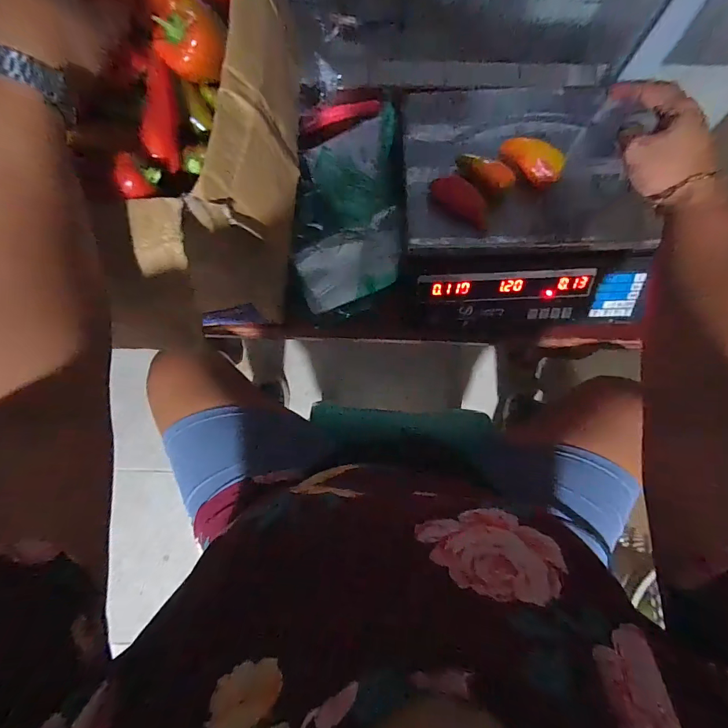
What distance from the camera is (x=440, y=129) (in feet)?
1.627

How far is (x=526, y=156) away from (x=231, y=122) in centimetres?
35.0

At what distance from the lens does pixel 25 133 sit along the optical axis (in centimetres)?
21.4

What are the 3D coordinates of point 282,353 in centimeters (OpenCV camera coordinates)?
(-21.7, -2.7, 99.8)

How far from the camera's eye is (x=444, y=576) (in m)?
0.203

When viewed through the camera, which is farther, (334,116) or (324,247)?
(334,116)

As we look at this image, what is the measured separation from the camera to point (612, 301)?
521 millimetres

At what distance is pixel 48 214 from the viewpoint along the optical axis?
0.221 meters

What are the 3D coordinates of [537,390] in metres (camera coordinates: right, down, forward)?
(0.441, 0.068, 0.956)

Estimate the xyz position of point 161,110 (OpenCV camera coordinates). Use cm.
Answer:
(-16.3, -20.5, 30.4)

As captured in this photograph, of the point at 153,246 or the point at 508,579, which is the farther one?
the point at 153,246

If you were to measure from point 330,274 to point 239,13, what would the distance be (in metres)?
0.304

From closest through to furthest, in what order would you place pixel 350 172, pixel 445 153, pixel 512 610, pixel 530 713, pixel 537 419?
pixel 530 713
pixel 512 610
pixel 445 153
pixel 350 172
pixel 537 419

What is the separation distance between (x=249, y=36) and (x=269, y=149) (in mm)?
87

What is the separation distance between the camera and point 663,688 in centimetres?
15.5

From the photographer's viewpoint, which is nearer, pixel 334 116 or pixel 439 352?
pixel 334 116

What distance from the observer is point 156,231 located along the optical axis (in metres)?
0.284

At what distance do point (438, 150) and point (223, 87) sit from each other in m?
0.285

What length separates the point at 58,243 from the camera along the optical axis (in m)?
0.225

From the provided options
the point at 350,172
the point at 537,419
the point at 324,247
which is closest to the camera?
the point at 324,247

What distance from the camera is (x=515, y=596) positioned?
194 millimetres

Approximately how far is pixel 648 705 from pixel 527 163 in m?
0.503

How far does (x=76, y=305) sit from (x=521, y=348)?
0.921 m
